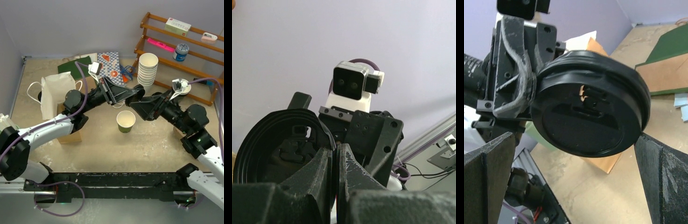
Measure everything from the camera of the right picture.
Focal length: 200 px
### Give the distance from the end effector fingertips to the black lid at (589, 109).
1.3 inches

